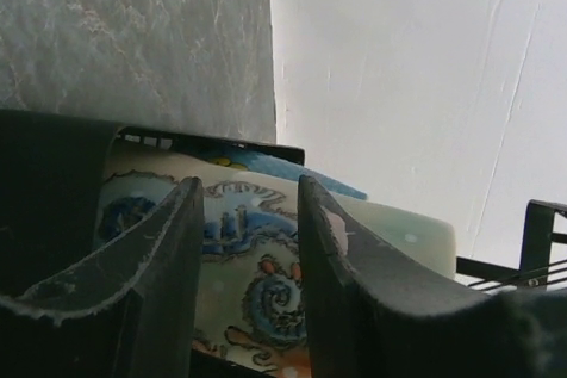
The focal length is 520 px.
> how far to the cream patterned mug @ (255, 252) from the fingertips
A) 0.026 m B) 0.012 m C) 0.003 m D) 0.006 m
A
